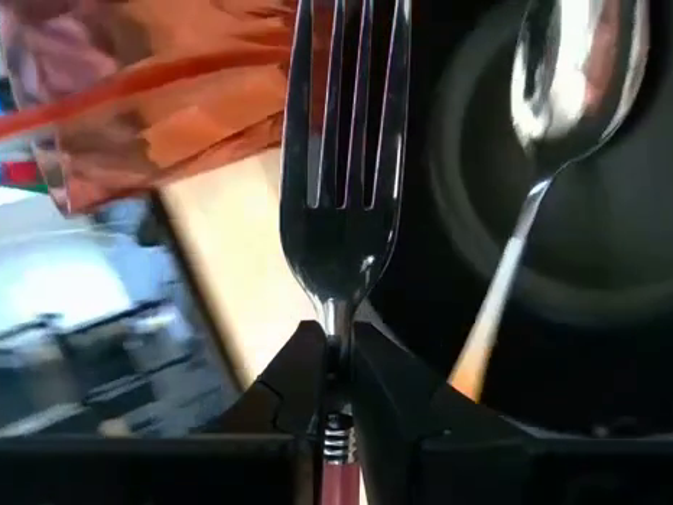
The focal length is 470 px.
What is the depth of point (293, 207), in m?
0.101
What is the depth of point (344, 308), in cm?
9.9
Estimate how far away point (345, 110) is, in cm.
10.1
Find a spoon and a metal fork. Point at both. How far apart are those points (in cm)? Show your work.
Spoon: at (584, 36), depth ≈ 14.6 cm
Metal fork: at (337, 224), depth ≈ 10.1 cm
Difference across the image ≈ 10.4 cm
Depth difference = 14.6 - 10.1 = 4.5 cm
Total distance = √(difference across the image² + depth difference²) = √(10.4² + 4.5²) = 11.3 cm
